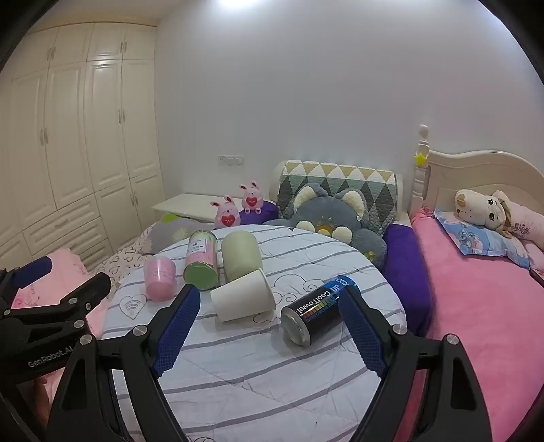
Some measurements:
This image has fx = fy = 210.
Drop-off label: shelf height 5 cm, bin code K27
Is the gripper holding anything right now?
No, the black gripper's jaws are open with nothing held between them.
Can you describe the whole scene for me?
A black gripper is over a white table in a bedroom, with several objects standing or lying on the table. Behind it are plush toys and a patterned headboard, with tall white cupboards on the left. On the right is a bed with pink bedding.
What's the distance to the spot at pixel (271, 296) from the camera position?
The spot at pixel (271, 296) sits about 29.6 cm away.
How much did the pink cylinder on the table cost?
The photo can't tell me what the pink cylinder cost.
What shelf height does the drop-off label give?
The label gives a shelf height of 5 cm.
